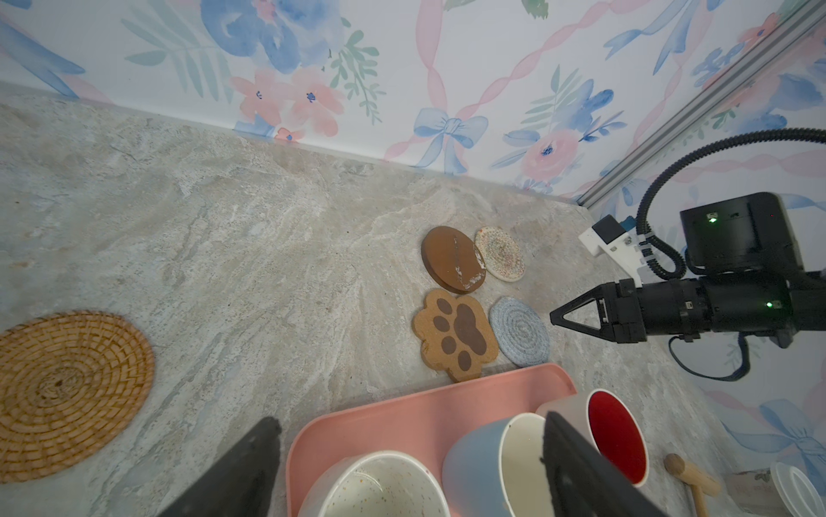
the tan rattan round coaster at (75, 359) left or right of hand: Left.
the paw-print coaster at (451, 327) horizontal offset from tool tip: Right: 5.7 cm.
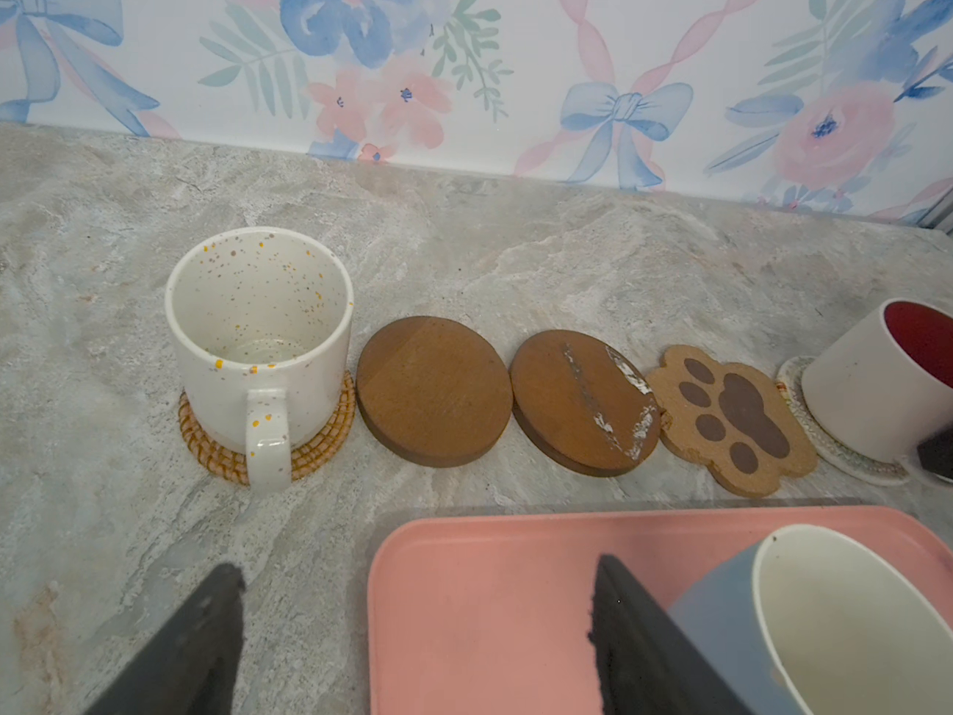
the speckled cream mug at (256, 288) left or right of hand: Left.
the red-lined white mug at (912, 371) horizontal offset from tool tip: Right: 32.1 cm.
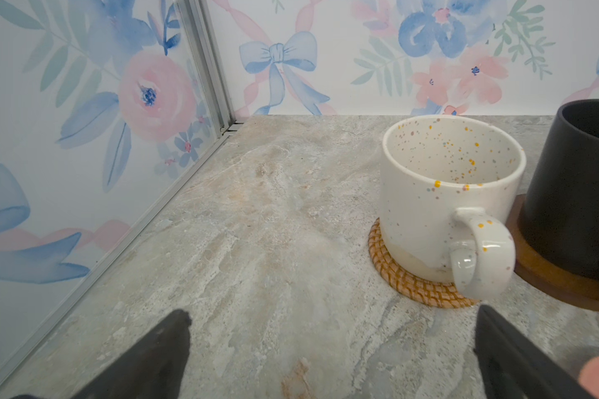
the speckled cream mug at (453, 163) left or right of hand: Right.
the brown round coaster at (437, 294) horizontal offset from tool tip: Right: 8.1 cm.
